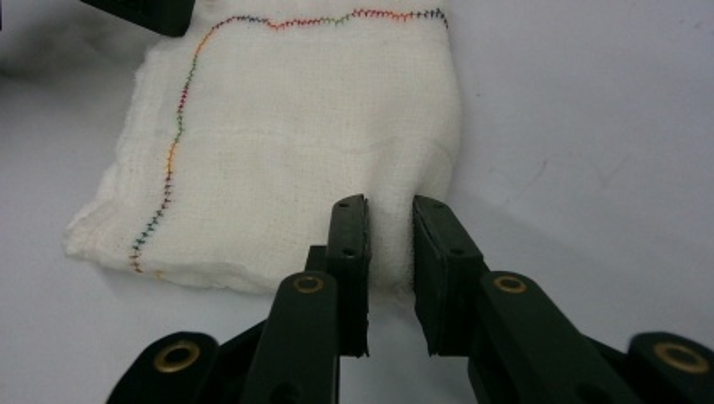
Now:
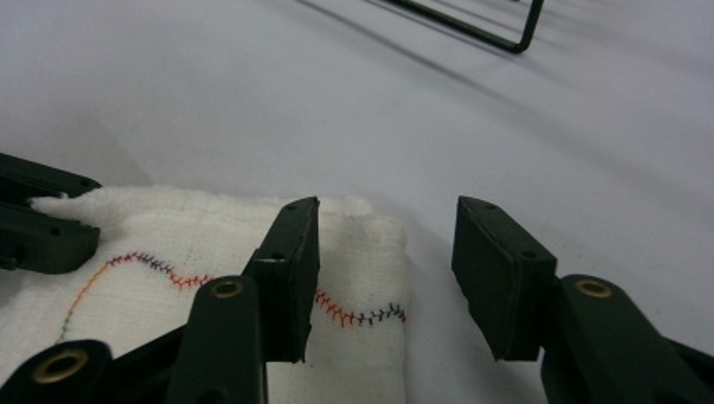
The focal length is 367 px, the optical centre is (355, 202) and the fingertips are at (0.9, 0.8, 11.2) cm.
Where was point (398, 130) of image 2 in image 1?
out of view
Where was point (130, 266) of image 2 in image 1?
[232, 26]
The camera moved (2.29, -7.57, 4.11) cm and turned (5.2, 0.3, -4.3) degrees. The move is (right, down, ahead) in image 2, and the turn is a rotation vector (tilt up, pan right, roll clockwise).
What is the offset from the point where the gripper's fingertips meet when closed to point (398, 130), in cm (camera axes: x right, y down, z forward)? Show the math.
Same point in image 1: out of view, so can't triangulate
Depth by eye ≈ 15.1 cm
Right of the camera = (x - centre x) · depth / focal length = (398 - 355) · 15.1 / 367 = 1.8 cm
Down from the camera = (y - centre y) · depth / focal length = (130 - 202) · 15.1 / 367 = -3.0 cm
Offset = (right, down, depth) - fingertips = (1.8, -3.0, 15.1) - (0.9, 0.8, 11.2) = (0.9, -3.8, 3.9) cm
Between the fingers? no
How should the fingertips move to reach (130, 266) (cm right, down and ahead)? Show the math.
Same point in image 1: (232, 26)
Lens distortion: small
With the camera's turn undone = (232, 26) rotated by (-5.2, -0.3, 4.3) degrees = (247, 57)
Parallax in y = 57 - 266 = -209 px
Pixels from centre = 57 - 202 = -145 px
Depth = (focal length · move down - pixels from centre · move ahead) / parallax = (367 · (-7.57) - (-145) · 4.11) / (-209) = (-2778.19 - (-595.95)) / (-209) = -2182.24 / (-209) = 10.4 cm
Right of the camera = (x - centre x) · depth / focal length = (130 - 355) · 10.4 / 367 = -6.4 cm
Down from the camera = (y - centre y) · depth / focal length = (266 - 202) · 10.4 / 367 = 1.8 cm
Offset = (right, down, depth) - fingertips = (-6.4, 1.8, 10.4) - (0.9, 0.8, 11.2) = (-7.3, 1.0, -0.8) cm
Between the fingers? no
